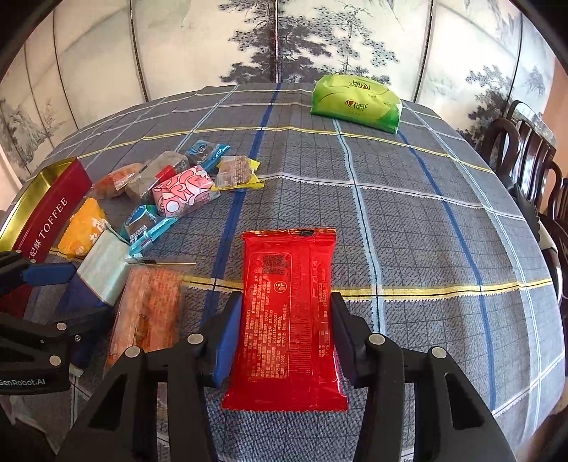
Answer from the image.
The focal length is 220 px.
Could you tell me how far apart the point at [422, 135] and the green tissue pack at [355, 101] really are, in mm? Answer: roughly 139 mm
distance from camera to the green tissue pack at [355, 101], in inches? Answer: roughly 10.0 in
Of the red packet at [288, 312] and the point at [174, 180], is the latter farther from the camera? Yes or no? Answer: yes
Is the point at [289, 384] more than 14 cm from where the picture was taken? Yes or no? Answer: no
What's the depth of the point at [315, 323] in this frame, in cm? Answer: roughly 10.6 cm
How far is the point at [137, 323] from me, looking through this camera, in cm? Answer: roughly 9.9 cm
